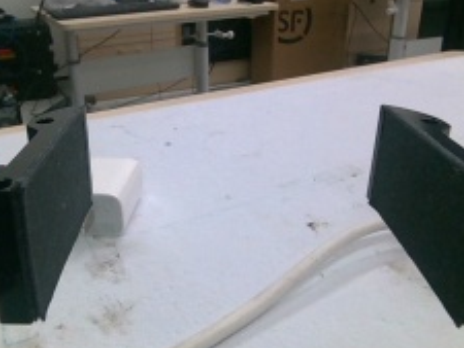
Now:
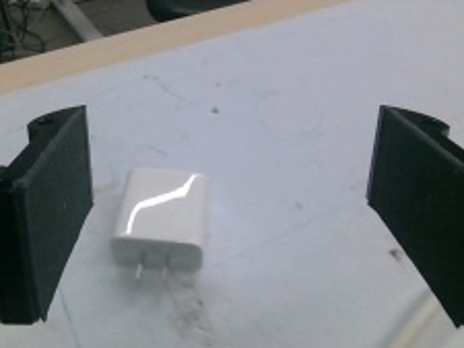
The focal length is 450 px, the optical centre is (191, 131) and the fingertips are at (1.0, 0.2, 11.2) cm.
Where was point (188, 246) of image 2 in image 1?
[110, 199]
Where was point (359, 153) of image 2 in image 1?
[292, 165]
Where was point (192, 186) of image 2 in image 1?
[126, 168]
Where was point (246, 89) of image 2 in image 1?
[199, 131]
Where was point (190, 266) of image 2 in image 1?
[113, 227]
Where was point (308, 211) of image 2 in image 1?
[235, 200]
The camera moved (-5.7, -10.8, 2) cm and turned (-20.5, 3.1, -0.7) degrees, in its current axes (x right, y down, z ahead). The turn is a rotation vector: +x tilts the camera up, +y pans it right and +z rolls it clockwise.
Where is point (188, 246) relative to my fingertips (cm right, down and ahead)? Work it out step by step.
Match in image 1: (110, 199)
Lens distortion: small
Corrected for the turn = (110, 199) rotated by (20.5, -3.1, 0.7) degrees = (83, 35)
Disparity in y = 35 - 246 = -211 px
Pixels from centre = 35 - 131 = -96 px
Depth = (focal length * move down - pixels from centre * move ahead) / disparity = (450 * (-10.8) - (-96) * 2) / (-211) = (-4860 - (-192)) / (-211) = -4668 / (-211) = 22.1 cm
Right of the camera = (x - centre x) * depth / focal length = (188 - 191) * 22.1 / 450 = -0.1 cm
Down from the camera = (y - centre y) * depth / focal length = (246 - 131) * 22.1 / 450 = 5.6 cm
Offset = (right, down, depth) - fingertips = (-0.1, 5.6, 22.1) - (1.0, 0.2, 11.2) = (-1.1, 5.4, 10.9) cm
If I closed now, would that point be between the fingertips? no
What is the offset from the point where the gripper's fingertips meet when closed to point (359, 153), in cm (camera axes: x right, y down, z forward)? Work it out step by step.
Match in image 1: (292, 165)
Lens distortion: small
Corrected for the turn = (292, 165) rotated by (20.5, -3.1, 0.7) degrees = (270, 2)
Disparity in y = 2 - 153 = -151 px
Pixels from centre = 2 - 131 = -129 px
Depth = (focal length * move down - pixels from centre * move ahead) / disparity = (450 * (-10.8) - (-129) * 2) / (-151) = (-4860 - (-258)) / (-151) = -4602 / (-151) = 30.5 cm
Right of the camera = (x - centre x) * depth / focal length = (359 - 191) * 30.5 / 450 = 11.4 cm
Down from the camera = (y - centre y) * depth / focal length = (153 - 131) * 30.5 / 450 = 1.5 cm
Offset = (right, down, depth) - fingertips = (11.4, 1.5, 30.5) - (1.0, 0.2, 11.2) = (10.4, 1.3, 19.3) cm
If I closed now, would that point be between the fingertips? no
